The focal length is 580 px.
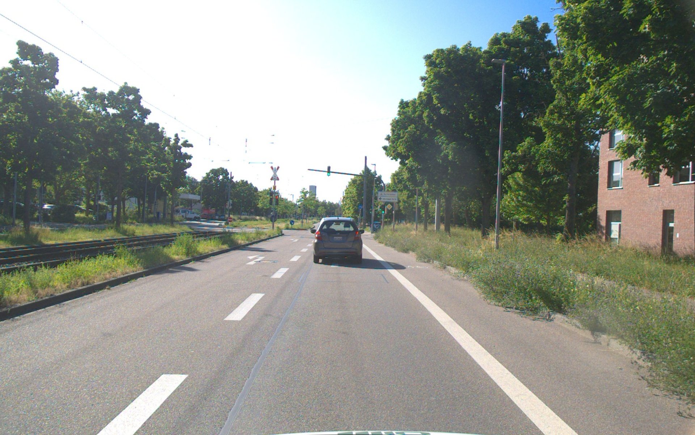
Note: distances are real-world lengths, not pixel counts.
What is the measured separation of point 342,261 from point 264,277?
247 inches

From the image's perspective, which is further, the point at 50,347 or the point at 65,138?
the point at 65,138

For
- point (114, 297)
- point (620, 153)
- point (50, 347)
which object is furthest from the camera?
point (620, 153)

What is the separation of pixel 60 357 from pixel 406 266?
13.5 m

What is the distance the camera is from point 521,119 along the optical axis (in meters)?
31.3

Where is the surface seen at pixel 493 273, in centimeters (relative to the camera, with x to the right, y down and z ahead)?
(290, 117, 1213)

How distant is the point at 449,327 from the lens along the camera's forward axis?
823 cm

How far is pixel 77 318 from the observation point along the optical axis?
847cm

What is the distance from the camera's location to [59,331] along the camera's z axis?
24.5ft

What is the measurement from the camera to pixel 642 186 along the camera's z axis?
4242 cm

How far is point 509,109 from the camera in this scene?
31.1 m

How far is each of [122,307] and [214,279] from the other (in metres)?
4.38

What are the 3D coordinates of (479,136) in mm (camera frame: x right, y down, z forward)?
(7022, -4090, 32582)

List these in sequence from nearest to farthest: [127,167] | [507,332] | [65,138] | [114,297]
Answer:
[507,332]
[114,297]
[65,138]
[127,167]

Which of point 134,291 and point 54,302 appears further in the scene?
point 134,291

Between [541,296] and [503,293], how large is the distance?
1.17 metres

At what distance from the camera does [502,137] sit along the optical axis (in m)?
30.3

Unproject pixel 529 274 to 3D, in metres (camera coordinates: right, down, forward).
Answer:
(2.96, 0.97, 9.83)

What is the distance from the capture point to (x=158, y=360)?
20.1 feet

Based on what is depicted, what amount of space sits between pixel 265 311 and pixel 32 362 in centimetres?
407

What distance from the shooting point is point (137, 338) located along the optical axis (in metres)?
7.21

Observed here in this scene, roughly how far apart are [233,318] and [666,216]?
129 ft

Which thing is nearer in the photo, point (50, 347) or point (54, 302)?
point (50, 347)
